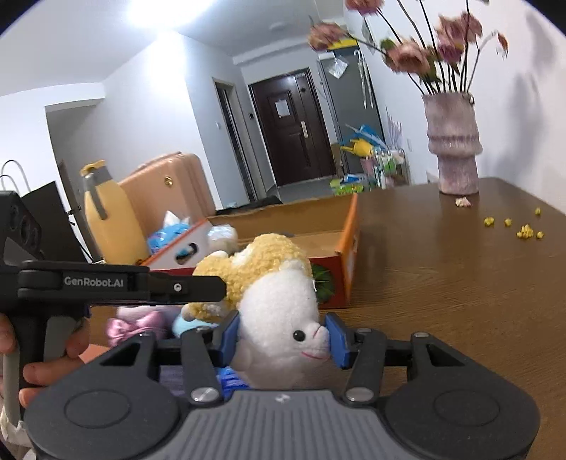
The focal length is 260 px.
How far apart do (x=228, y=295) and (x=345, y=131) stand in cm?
308.1

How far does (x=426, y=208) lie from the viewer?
1.583 ft

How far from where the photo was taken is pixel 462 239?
343 millimetres

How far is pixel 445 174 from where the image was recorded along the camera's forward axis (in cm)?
50.9

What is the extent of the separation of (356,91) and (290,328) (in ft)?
10.369

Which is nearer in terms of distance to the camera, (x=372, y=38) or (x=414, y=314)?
(x=414, y=314)

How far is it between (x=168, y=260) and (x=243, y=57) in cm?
481.0

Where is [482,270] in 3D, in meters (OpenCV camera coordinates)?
(0.252, 0.020, 0.265)

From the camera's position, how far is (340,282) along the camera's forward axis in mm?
280

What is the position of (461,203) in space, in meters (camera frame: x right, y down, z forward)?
(0.363, -0.105, 0.444)

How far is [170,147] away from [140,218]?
253.2cm

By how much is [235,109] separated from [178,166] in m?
3.798

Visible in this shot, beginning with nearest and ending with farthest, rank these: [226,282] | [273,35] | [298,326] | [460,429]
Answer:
[460,429], [298,326], [226,282], [273,35]

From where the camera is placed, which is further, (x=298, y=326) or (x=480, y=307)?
(x=480, y=307)

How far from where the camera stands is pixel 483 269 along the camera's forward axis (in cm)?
26.7

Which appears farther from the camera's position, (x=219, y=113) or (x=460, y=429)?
(x=219, y=113)

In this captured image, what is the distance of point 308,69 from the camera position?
3.825 m

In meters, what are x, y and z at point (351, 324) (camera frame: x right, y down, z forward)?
(0.070, 0.073, 0.266)

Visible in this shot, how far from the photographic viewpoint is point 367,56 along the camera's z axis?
2054mm

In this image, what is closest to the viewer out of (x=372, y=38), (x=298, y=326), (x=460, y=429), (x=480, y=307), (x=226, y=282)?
(x=460, y=429)

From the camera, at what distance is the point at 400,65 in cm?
34.1

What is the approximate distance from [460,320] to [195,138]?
10.015 feet

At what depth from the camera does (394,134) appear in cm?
202.0
